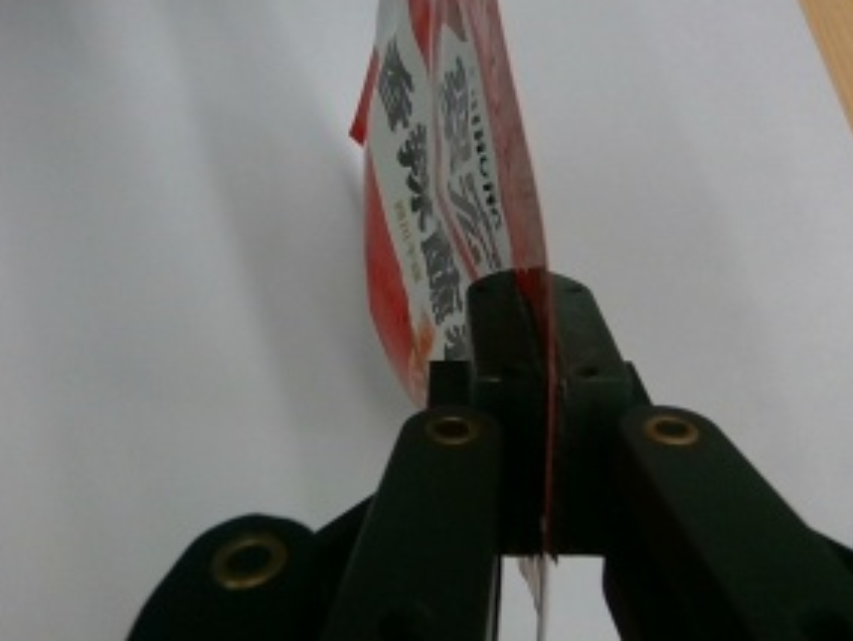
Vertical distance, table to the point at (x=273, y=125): 0.0 cm
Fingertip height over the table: 19.3 cm
